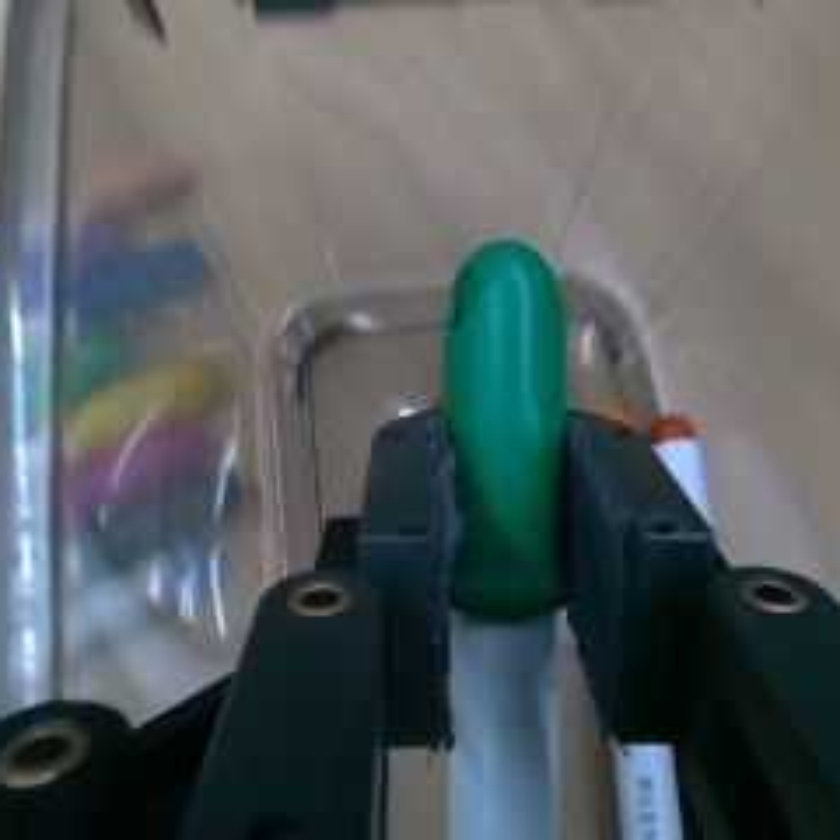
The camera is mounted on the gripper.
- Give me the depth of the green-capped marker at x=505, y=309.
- 10.6 cm.
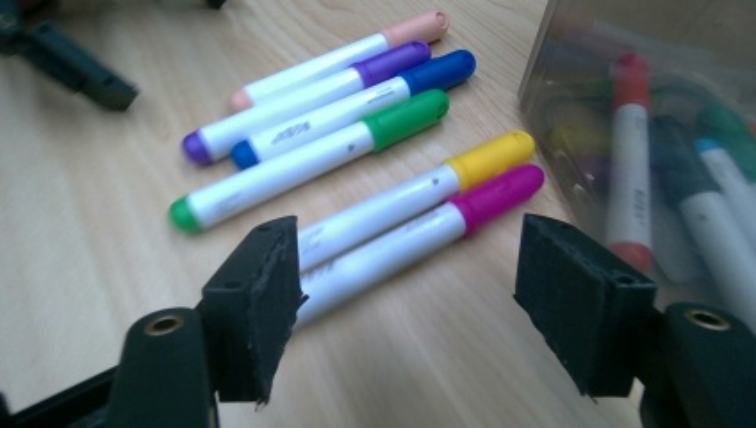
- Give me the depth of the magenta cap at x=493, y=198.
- 16.0 cm.
